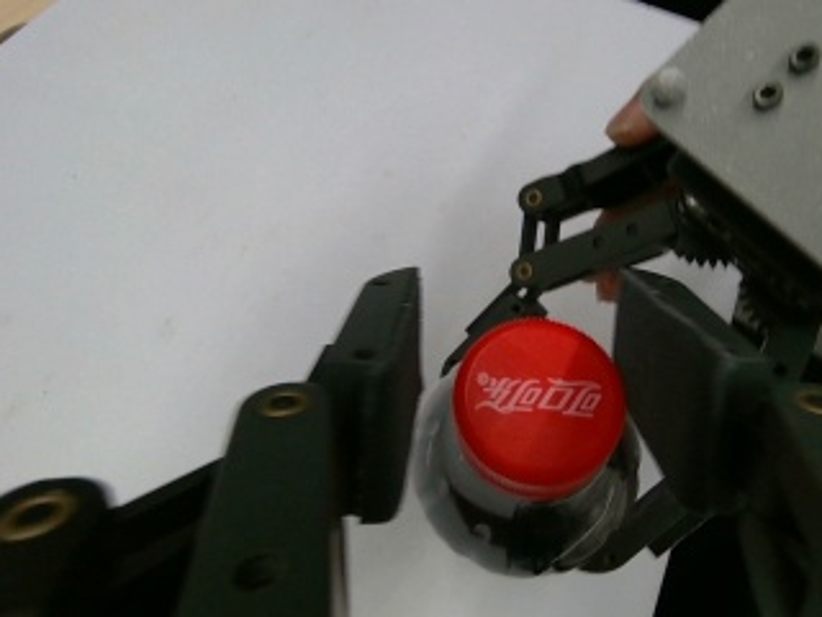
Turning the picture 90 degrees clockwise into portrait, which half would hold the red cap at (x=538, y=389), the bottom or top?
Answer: bottom
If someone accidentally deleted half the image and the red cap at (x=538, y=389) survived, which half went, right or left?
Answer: left
